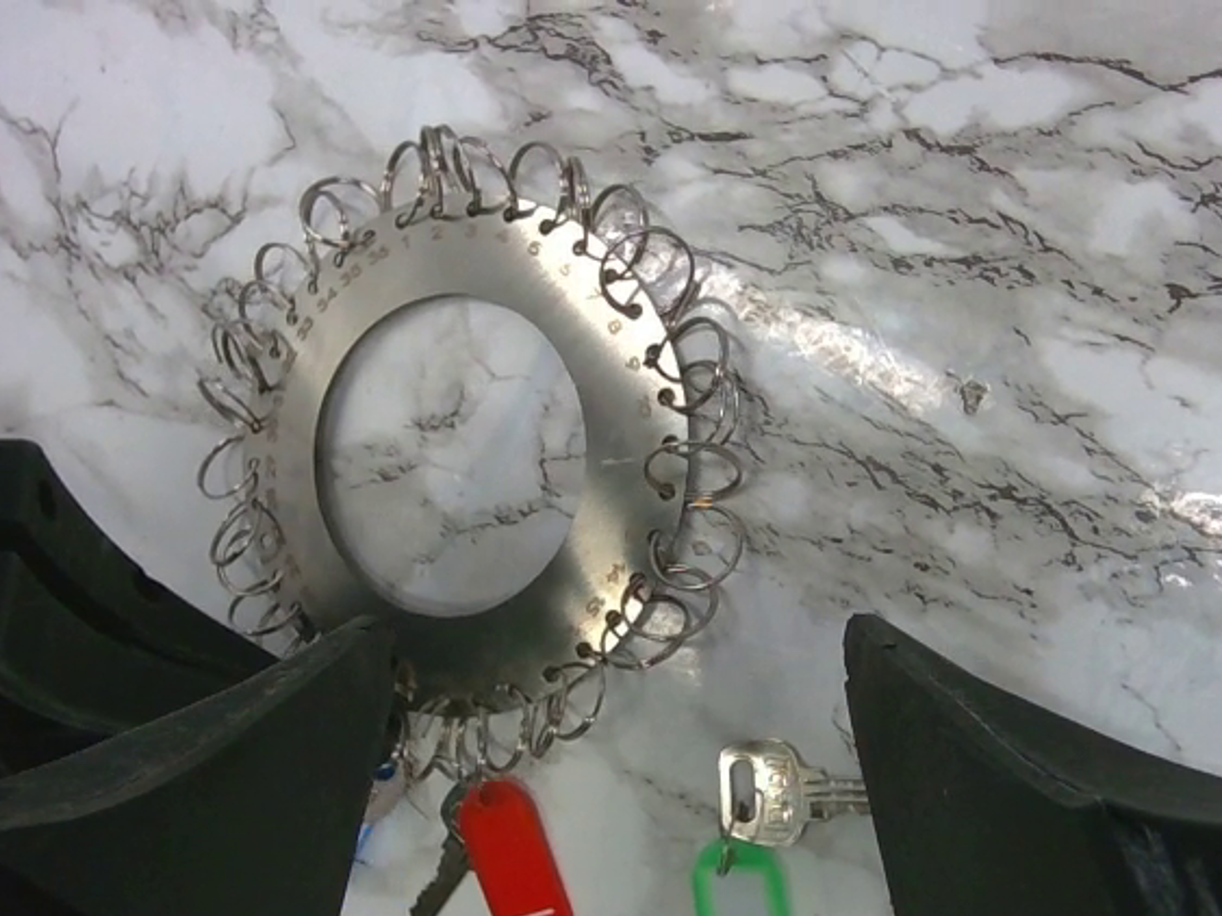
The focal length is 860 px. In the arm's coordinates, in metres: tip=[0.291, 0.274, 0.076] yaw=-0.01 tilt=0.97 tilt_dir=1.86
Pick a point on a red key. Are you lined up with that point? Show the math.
Red key: at (500, 823)
Going straight down, the gripper lands at: (719, 615)
Error right in the image ~ -0.061 m
Error up in the image ~ -0.057 m
Image right, in the arm's axes = (cos(yaw), sin(yaw)) = (cos(-0.01), sin(-0.01)) = (1.000, -0.010)
Image up, in the arm's axes = (-sin(yaw), cos(yaw)) = (0.010, 1.000)
Move = error right * image right + error up * image up = -0.061 * (1.000, -0.010) + (-0.057) * (0.010, 1.000) = (-0.062, -0.056) m
Target = tip + move = (0.291, 0.274) + (-0.062, -0.056) = (0.229, 0.218) m
Length of the move = sqrt((-0.062)**2 + (-0.056)**2) = 0.084 m
Lined up (within 0.02 m)? 0.084 >= 0.02, so no
